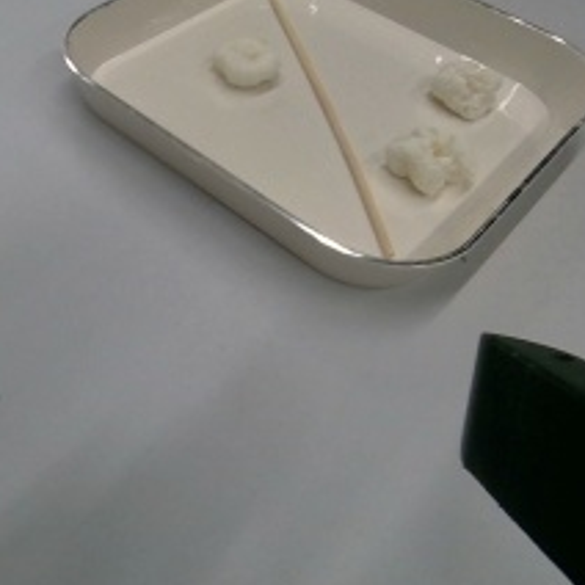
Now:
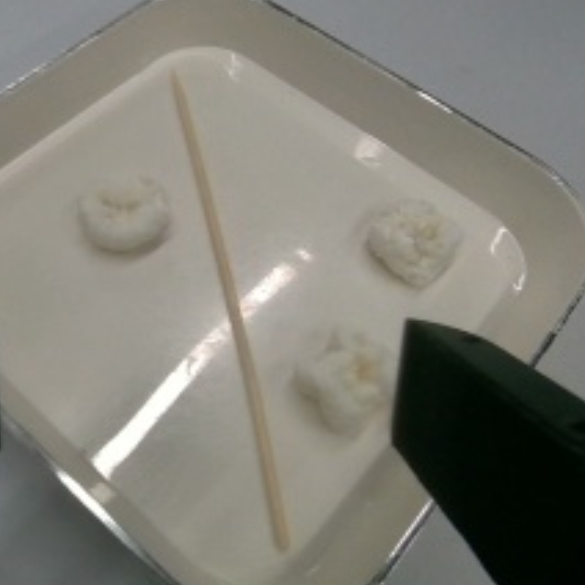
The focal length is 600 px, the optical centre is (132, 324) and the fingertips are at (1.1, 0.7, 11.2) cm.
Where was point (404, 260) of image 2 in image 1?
[459, 96]
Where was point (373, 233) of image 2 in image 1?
[434, 83]
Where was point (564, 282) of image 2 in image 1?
[579, 108]
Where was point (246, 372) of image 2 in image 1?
[348, 160]
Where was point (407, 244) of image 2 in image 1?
[461, 82]
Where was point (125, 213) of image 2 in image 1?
[249, 60]
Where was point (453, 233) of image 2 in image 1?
[495, 78]
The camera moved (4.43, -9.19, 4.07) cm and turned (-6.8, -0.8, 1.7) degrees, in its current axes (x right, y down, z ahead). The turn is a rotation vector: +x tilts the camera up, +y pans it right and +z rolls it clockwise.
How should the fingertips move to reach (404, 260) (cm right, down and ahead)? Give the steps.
Match in image 1: (459, 96)
Lens distortion: small
Corrected for the turn = (459, 96) rotated by (6.8, 0.8, -1.7) degrees = (480, -3)
Parallax in y = -3 − 260 = -263 px
Pixels from centre = -3 − 324 = -327 px
Depth = (focal length × move down − pixels from centre × move ahead) ÷ parallax = (600 × (-9.19) − (-327) × 4.07) ÷ (-263) = (-5514 − (-1330.89)) ÷ (-263) = -4183.11 ÷ (-263) = 15.9 cm
Right of the camera = (x − centre x) × depth ÷ focal length = (404 − 132) × 15.9 ÷ 600 = 7.2 cm
Down from the camera = (y − centre y) × depth ÷ focal length = (260 − 324) × 15.9 ÷ 600 = -1.7 cm
From the fingertips = (right, down, depth) − fingertips = (7.2, -1.7, 15.9) − (1.1, 0.7, 11.2) = (6.1, -2.4, 4.7) cm
Would the fingertips close on that exact spot? no
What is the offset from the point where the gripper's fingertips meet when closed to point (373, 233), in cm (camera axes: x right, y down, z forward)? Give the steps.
Match in image 1: (434, 83)
Lens distortion: small
Corrected for the turn = (434, 83) rotated by (6.8, 0.8, -1.7) degrees = (454, -16)
Parallax in y = -16 − 233 = -249 px
Pixels from centre = -16 − 324 = -340 px
Depth = (focal length × move down − pixels from centre × move ahead) ÷ parallax = (600 × (-9.19) − (-340) × 4.07) ÷ (-249) = (-5514 − (-1383.8)) ÷ (-249) = -4130.2 ÷ (-249) = 16.6 cm
Right of the camera = (x − centre x) × depth ÷ focal length = (373 − 132) × 16.6 ÷ 600 = 6.7 cm
Down from the camera = (y − centre y) × depth ÷ focal length = (233 − 324) × 16.6 ÷ 600 = -2.5 cm
From the fingertips = (right, down, depth) − fingertips = (6.7, -2.5, 16.6) − (1.1, 0.7, 11.2) = (5.6, -3.2, 5.4) cm
Would the fingertips close on that exact spot? no
